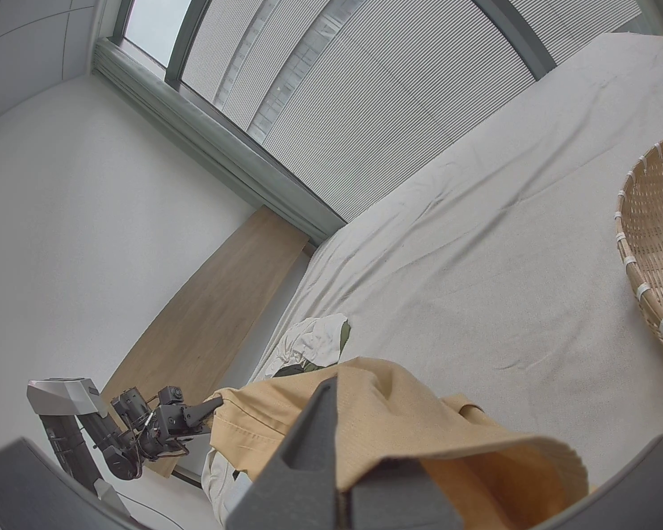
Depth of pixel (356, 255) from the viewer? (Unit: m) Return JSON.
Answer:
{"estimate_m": 0.905}
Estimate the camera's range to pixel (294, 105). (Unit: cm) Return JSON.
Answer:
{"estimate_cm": 110.1}
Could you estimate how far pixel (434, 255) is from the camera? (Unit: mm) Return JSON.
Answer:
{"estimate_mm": 494}
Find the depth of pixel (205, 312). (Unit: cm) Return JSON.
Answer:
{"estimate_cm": 100.2}
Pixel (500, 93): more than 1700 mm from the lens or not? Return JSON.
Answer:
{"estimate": false}
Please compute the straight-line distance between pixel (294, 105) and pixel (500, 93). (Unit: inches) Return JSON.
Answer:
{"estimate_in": 40.8}
